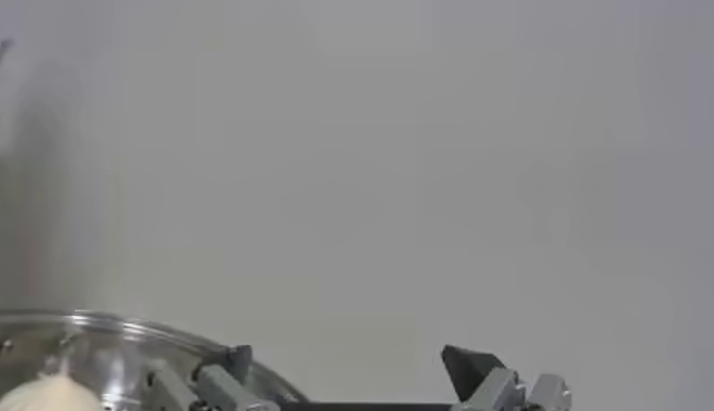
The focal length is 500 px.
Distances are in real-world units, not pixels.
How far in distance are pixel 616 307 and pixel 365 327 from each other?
0.256 metres

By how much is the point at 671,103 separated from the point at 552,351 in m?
0.231

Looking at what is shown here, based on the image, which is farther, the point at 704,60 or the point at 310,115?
the point at 310,115

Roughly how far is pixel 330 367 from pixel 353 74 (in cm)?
36.8

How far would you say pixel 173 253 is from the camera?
0.810 meters

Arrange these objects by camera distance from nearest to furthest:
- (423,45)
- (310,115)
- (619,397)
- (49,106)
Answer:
(619,397)
(423,45)
(310,115)
(49,106)

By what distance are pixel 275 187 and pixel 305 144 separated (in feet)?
0.246

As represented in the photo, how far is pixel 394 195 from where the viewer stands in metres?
0.582

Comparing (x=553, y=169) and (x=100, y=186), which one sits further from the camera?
(x=100, y=186)

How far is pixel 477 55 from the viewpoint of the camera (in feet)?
1.820

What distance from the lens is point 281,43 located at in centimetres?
74.3

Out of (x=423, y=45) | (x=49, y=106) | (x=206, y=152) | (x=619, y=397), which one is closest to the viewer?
(x=619, y=397)

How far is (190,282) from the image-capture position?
76.9 centimetres

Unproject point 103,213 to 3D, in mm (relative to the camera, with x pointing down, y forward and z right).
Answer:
(16, 951, -497)

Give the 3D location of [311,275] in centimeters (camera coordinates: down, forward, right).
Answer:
(8.8, 62.9, -5.8)

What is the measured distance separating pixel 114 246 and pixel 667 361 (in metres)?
0.874

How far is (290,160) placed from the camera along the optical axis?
0.693 metres

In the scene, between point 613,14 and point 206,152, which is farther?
point 206,152

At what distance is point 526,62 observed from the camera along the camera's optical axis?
51.9 cm

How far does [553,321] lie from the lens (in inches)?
17.87

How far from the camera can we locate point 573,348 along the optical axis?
440mm

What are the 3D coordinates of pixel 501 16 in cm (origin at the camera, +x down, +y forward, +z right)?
(-19.4, 53.8, 14.8)
